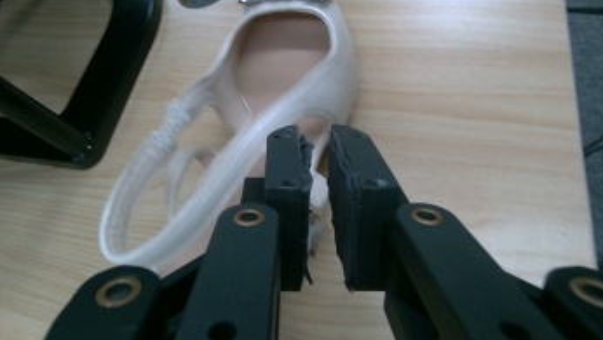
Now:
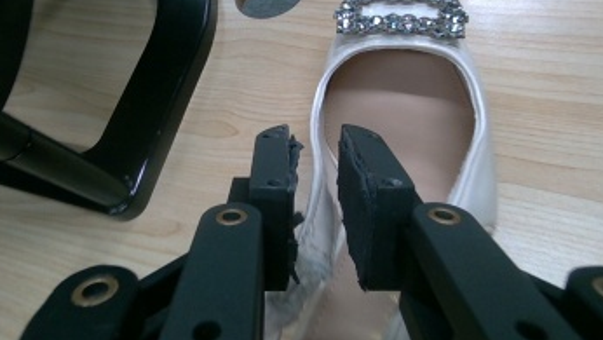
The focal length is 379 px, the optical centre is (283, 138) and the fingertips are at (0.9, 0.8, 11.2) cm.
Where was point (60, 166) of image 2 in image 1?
[27, 112]
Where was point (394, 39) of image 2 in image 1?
[278, 4]
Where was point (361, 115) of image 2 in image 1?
[264, 68]
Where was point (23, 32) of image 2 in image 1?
out of view
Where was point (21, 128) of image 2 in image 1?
out of view
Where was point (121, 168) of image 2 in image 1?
[82, 127]
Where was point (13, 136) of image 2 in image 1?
out of view
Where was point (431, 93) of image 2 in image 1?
[313, 47]
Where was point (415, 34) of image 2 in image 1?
out of view
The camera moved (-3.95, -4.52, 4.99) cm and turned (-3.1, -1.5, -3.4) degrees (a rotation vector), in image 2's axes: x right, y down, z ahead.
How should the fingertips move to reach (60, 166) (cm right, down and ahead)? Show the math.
Same point in image 1: (27, 112)
Lens distortion: small
Without the rotation = (27, 112) rotated by (3.1, 1.5, 3.4) degrees = (42, 77)
Parallax in y = 77 − 166 = -89 px
Pixels from centre = 77 − 138 = -61 px
Depth = (focal length × move down − pixels from centre × move ahead) / parallax = (379 × (-4.52) − (-61) × 4.99) / (-89) = (-1713.08 − (-304.39)) / (-89) = -1408.69 / (-89) = 15.8 cm
Right of the camera = (x − centre x) × depth / focal length = (60 − 283) × 15.8 / 379 = -9.3 cm
Down from the camera = (y − centre y) × depth / focal length = (166 − 138) × 15.8 / 379 = 1.2 cm
From the fingertips = (right, down, depth) − fingertips = (-9.3, 1.2, 15.8) − (0.9, 0.8, 11.2) = (-10.2, 0.4, 4.6) cm
Between the fingers? no
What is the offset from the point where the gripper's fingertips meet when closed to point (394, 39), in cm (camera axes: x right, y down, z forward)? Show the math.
Same point in image 1: (278, 4)
Lens distortion: small
Without the rotation = (278, 4) rotated by (3.1, 1.5, 3.4) degrees = (297, -19)
Parallax in x = 297 − 394 = -97 px
Pixels from centre = 297 − 283 = 14 px
Depth = (focal length × move right − pixels from centre × move ahead) / parallax = (379 × (-3.95) − 14 × 4.99) / (-97) = (-1497.05 − 69.86) / (-97) = -1566.91 / (-97) = 16.2 cm
Right of the camera = (x − centre x) × depth / focal length = (394 − 283) × 16.2 / 379 = 4.7 cm
Down from the camera = (y − centre y) × depth / focal length = (39 − 138) × 16.2 / 379 = -4.2 cm
From the fingertips = (right, down, depth) − fingertips = (4.7, -4.2, 16.2) − (0.9, 0.8, 11.2) = (3.8, -5.0, 5.0) cm
Between the fingers? no
